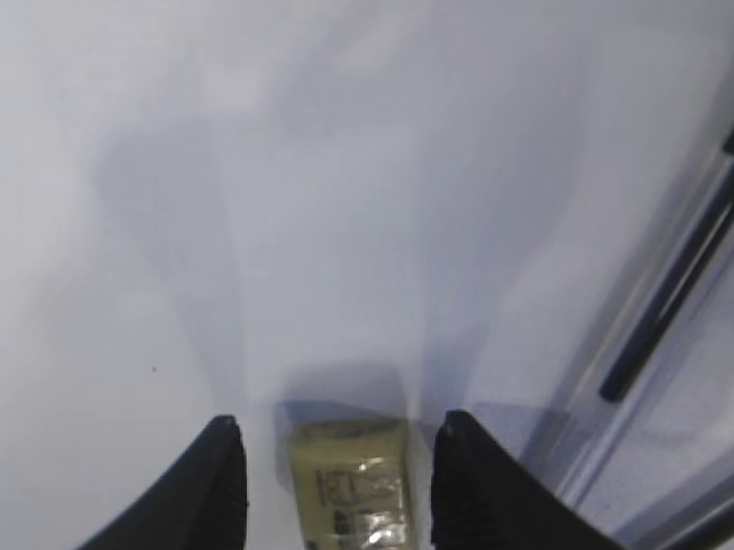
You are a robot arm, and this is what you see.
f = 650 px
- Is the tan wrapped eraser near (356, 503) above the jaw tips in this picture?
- No.
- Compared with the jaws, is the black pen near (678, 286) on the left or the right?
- I'm going with right.
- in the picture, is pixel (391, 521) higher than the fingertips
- No.
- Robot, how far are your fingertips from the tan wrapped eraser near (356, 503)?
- Distance is 0.014 meters.
